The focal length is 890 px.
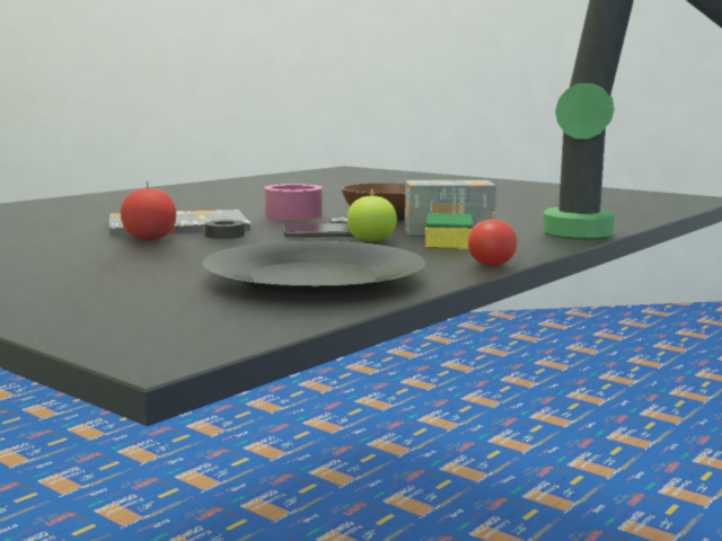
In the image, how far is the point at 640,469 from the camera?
100.98 inches

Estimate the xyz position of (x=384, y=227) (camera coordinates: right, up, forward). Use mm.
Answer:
(32, 60, 1237)

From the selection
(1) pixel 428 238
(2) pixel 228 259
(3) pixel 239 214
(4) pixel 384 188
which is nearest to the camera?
(2) pixel 228 259

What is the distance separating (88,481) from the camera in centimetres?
242.6

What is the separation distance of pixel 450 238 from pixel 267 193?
386 mm

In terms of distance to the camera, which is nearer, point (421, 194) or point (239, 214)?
point (421, 194)

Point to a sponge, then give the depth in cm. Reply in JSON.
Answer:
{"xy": [448, 230], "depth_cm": 121.7}

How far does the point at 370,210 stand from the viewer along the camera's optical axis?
1.232 m

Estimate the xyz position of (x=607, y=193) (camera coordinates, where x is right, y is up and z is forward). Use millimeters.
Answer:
(505, 159, 1843)

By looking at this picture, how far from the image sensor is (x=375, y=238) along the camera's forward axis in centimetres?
124.5

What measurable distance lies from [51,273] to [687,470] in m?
2.074

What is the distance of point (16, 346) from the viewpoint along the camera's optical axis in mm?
765

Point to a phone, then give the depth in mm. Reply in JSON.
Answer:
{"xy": [316, 230], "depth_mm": 1312}

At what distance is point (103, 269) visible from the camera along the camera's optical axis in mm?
1067

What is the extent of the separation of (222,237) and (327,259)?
235 mm

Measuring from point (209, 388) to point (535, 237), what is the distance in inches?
28.89

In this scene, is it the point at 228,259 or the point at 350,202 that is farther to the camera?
the point at 350,202

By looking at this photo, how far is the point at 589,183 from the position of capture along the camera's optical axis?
4.274 feet

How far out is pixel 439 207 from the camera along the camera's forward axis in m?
1.314
